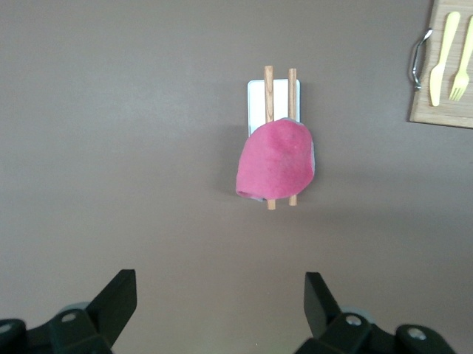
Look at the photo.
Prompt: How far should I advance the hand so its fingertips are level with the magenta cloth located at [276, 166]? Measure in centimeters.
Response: 33.4 cm

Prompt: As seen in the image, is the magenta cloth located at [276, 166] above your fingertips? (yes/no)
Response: yes

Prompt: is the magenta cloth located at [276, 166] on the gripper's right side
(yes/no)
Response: yes

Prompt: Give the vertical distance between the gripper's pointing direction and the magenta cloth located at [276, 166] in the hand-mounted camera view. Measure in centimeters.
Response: up 5.7 cm

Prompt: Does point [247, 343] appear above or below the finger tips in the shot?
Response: below

